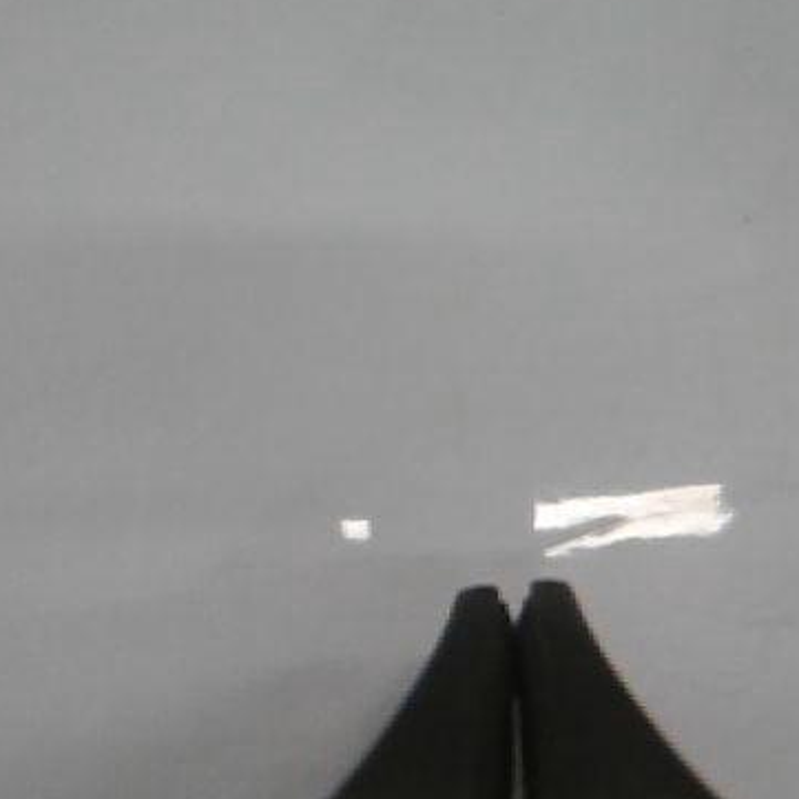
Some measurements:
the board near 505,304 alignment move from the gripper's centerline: left 0.1 centimeters and up 2.7 centimeters
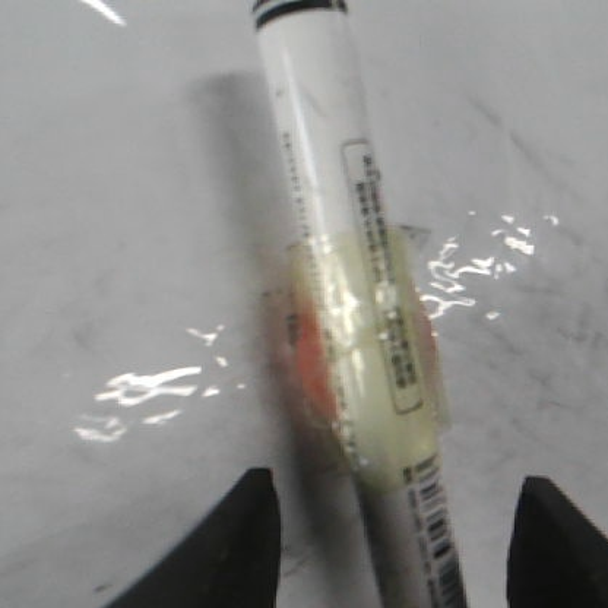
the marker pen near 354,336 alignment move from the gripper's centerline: left 0.6 centimeters and up 3.1 centimeters
